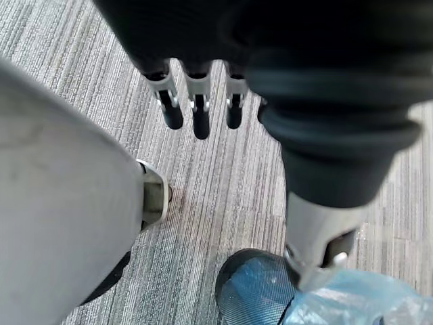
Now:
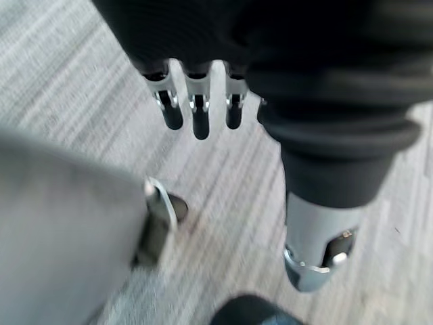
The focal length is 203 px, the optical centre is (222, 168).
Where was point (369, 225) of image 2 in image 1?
hidden
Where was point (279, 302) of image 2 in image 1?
[272, 250]
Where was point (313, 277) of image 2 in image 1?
on the gripper
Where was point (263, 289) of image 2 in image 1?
[256, 243]
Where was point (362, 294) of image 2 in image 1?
hidden
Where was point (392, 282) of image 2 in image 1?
[366, 211]
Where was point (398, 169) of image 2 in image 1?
hidden
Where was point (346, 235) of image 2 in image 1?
on the gripper
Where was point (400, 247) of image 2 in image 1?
hidden
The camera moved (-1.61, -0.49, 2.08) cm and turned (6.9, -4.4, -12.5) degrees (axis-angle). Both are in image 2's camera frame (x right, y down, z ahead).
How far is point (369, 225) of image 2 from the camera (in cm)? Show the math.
Match in image 1: hidden, so can't triangulate
Depth ≈ 55.7 cm
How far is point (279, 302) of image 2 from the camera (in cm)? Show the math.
Match in image 1: (272, 250)
Lens distortion: small
With the camera's turn undone = (272, 250) rotated by (-6.9, 4.4, 12.5) degrees = (269, 294)
Shift in x = 269 - 279 = -10 px
Pixels from centre = 269 - 222 = 47 px
Depth = (focal length * move right - pixels from centre * move ahead) / shift = (203 * (-1.61) - 47 * 2.08) / (-10) = (-326.83 - 97.76) / (-10) = -424.59 / (-10) = 42.5 cm
